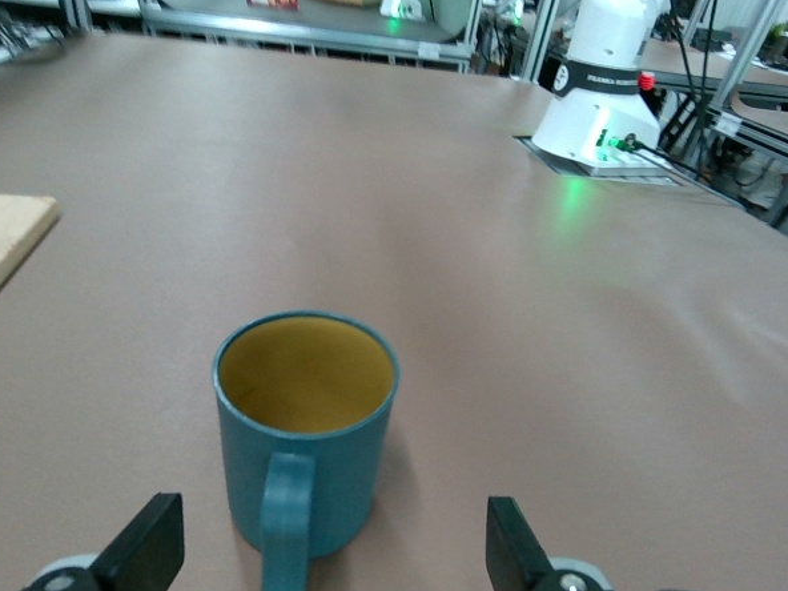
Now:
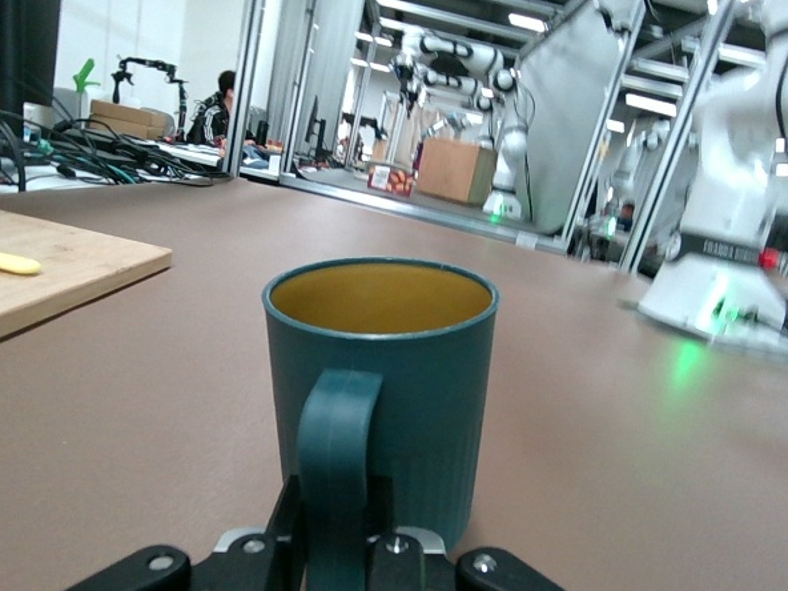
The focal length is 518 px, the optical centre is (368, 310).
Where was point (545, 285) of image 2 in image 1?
[444, 127]
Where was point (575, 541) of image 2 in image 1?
[456, 442]
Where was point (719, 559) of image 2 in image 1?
[560, 425]
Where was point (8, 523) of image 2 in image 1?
[21, 564]
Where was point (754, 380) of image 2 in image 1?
[624, 211]
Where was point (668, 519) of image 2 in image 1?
[528, 398]
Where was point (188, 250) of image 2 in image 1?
[70, 183]
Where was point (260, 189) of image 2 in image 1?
[123, 47]
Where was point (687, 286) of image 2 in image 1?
[574, 119]
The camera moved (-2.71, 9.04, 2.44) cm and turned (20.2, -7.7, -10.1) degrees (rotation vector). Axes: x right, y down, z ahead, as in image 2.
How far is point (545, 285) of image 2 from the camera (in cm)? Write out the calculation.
Same point in image 1: (444, 127)
Lens distortion: small
Without the rotation = (444, 127) rotated by (-20.2, 7.7, 10.1) degrees = (526, 335)
Shift in y = 335 - 285 = 50 px
Pixels from centre = 335 - 310 = 25 px
Depth = (focal length * move down - pixels from centre * move ahead) / shift = (518 * 9.04 - 25 * 2.44) / 50 = (4682.72 - 61) / 50 = 4621.72 / 50 = 92.4 cm
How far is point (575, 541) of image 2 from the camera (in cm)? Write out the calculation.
Same point in image 1: (456, 442)
Lens distortion: small
Without the rotation = (456, 442) rotated by (-20.2, 7.7, 10.1) degrees = (505, 699)
Shift in y = 699 - 541 = 158 px
Pixels from centre = 699 - 310 = 389 px
Depth = (focal length * move down - pixels from centre * move ahead) / shift = (518 * 9.04 - 389 * 2.44) / 158 = (4682.72 - 949.16) / 158 = 3733.56 / 158 = 23.6 cm
